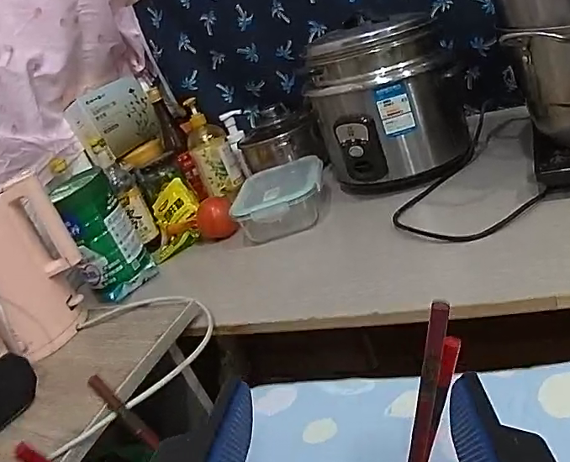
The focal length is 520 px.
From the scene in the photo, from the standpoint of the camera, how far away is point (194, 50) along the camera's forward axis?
118.4 centimetres

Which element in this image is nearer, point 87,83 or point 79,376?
point 79,376

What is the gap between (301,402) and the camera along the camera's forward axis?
0.521 m

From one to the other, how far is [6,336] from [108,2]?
76.8cm

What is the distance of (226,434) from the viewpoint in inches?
3.91

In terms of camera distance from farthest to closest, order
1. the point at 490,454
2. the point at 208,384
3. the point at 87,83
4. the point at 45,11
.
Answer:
the point at 87,83 > the point at 45,11 > the point at 208,384 > the point at 490,454

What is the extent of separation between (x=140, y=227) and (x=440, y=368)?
862 millimetres

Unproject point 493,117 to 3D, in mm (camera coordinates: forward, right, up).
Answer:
(996, 424, 240)

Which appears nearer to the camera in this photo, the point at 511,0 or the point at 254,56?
the point at 511,0

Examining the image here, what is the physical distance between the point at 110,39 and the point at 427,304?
3.158 feet

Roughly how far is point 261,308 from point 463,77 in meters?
0.655

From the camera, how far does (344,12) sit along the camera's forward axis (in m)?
0.986

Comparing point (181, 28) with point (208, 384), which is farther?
point (181, 28)

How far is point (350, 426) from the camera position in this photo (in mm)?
462

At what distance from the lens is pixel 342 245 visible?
724mm

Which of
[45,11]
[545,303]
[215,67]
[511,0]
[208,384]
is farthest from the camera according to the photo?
[215,67]

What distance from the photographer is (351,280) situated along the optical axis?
62.9 centimetres

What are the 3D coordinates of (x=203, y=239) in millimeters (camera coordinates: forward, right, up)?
(965, -153, -16)

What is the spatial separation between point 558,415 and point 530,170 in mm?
447

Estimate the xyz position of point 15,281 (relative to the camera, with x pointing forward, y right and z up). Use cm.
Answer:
(67.6, -39.0, -6.7)

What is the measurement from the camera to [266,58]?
44.39 inches

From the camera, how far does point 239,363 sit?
2.748 ft

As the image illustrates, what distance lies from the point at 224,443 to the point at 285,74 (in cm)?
112.0
